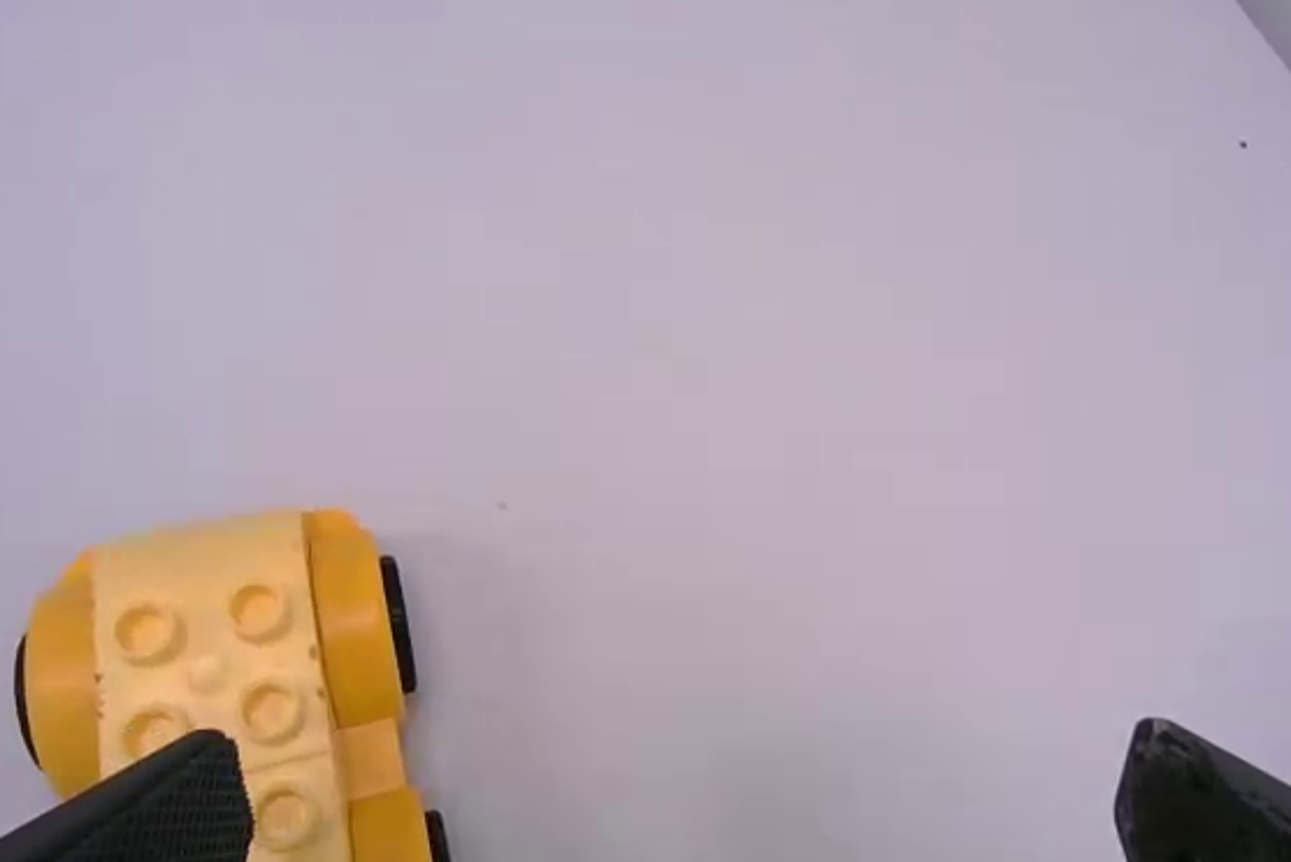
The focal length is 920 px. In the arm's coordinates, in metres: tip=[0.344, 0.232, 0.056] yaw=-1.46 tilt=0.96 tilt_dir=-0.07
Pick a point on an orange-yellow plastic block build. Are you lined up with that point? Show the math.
Orange-yellow plastic block build: at (240, 628)
Going straight down, the gripper lands at: (566, 844)
Gap right in the picture: about -0.057 m
Gap up in the picture: about 0.028 m
Picture right, in the arm's axes = (cos(yaw), sin(yaw)) = (cos(-1.46), sin(-1.46)) = (0.111, -0.994)
Picture up, in the arm's axes = (-sin(yaw), cos(yaw)) = (0.994, 0.111)
Move = gap right * picture right + gap up * picture up = -0.057 * (0.111, -0.994) + 0.028 * (0.994, 0.111) = (0.022, 0.060) m
Target = tip + move = (0.344, 0.232) + (0.022, 0.060) = (0.366, 0.292) m
Distance to move = sqrt(0.022^2 + 0.060^2) = 0.064 m
Lined up (within 0.02 m)? 0.064 >= 0.02, so no
